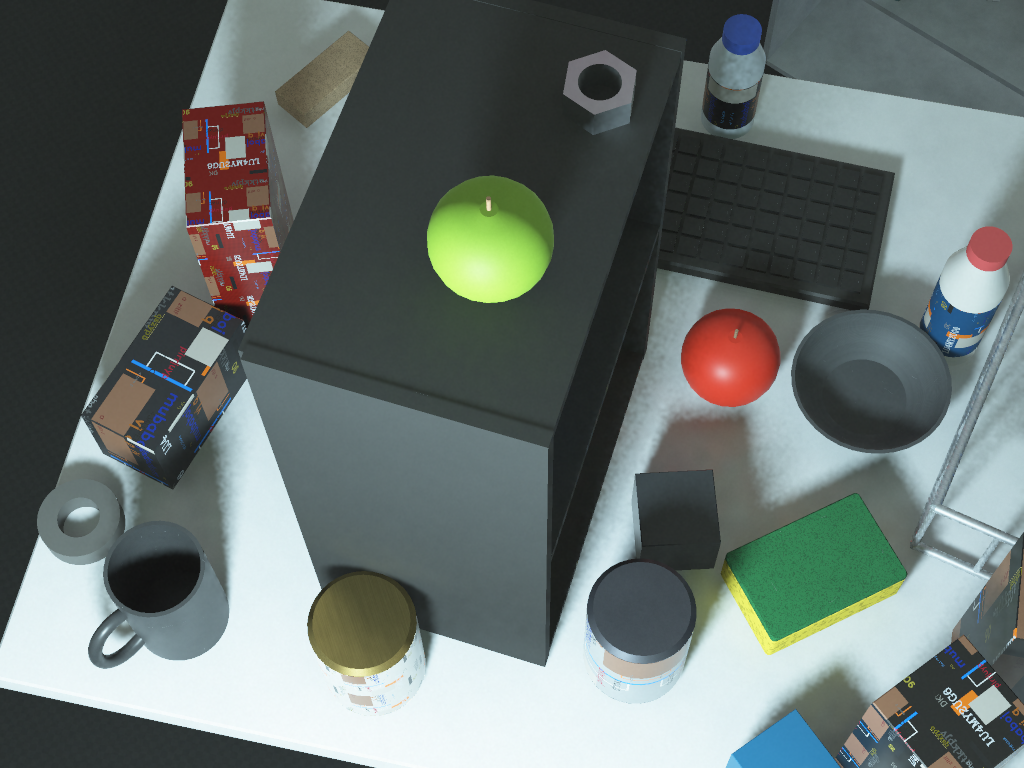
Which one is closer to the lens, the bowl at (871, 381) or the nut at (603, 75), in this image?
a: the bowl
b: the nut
b
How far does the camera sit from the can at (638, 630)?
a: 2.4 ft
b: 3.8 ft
b
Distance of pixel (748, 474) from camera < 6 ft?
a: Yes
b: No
a
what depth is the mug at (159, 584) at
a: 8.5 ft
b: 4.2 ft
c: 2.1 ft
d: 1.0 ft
b
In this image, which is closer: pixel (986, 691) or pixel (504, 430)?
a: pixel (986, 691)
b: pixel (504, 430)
b
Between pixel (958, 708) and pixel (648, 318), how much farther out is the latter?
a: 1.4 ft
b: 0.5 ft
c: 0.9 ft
c
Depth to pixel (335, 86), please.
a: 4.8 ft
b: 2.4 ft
a
